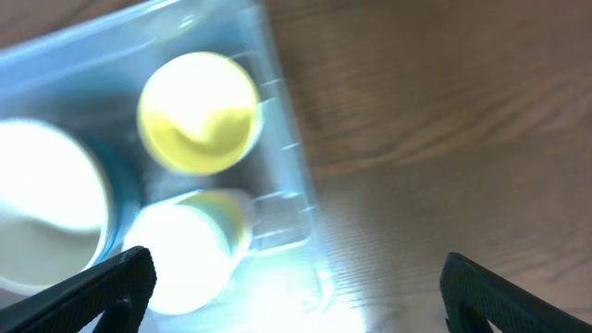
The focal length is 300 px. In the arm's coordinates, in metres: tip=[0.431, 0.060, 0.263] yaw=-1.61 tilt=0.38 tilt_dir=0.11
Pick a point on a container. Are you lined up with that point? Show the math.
Container: pixel (75, 74)
Spot straight below the gripper: (307, 183)
Offset right in the picture ≈ -0.290 m
Offset up in the picture ≈ 0.132 m
Picture right, in the arm's axes = (cos(yaw), sin(yaw)) = (cos(-1.61), sin(-1.61)) = (-0.039, -0.999)
Picture up, in the arm's axes = (-sin(yaw), cos(yaw)) = (0.999, -0.039)
Move = offset right * picture right + offset up * picture up = -0.290 * (-0.039, -0.999) + 0.132 * (0.999, -0.039) = (0.143, 0.285) m
Goal = tip + move = (0.431, 0.060) + (0.143, 0.285) = (0.574, 0.345) m
Length of the move = sqrt(0.143^2 + 0.285^2) = 0.319 m
Lined up (within 0.02 m)? 0.319 >= 0.02, so no
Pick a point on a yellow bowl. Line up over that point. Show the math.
Yellow bowl: pixel (200, 119)
Spot straight below the gripper: (307, 183)
Offset right in the picture ≈ -0.122 m
Offset up in the picture ≈ 0.073 m
Picture right, in the arm's axes = (cos(yaw), sin(yaw)) = (cos(-1.61), sin(-1.61)) = (-0.039, -0.999)
Picture up, in the arm's axes = (-sin(yaw), cos(yaw)) = (0.999, -0.039)
Move = offset right * picture right + offset up * picture up = -0.122 * (-0.039, -0.999) + 0.073 * (0.999, -0.039) = (0.078, 0.119) m
Goal = tip + move = (0.431, 0.060) + (0.078, 0.119) = (0.509, 0.179) m
Length of the move = sqrt(0.078^2 + 0.119^2) = 0.142 m
Lined up already (within 0.02 m)? 0.142 >= 0.02, so no
